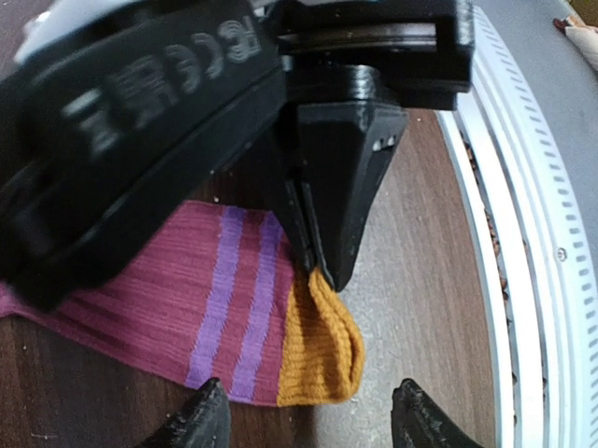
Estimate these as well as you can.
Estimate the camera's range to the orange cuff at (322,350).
Approx. 11cm.

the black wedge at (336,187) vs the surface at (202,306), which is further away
The surface at (202,306).

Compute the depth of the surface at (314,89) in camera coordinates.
Approx. 8cm.

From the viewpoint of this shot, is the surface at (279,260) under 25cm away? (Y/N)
Y.

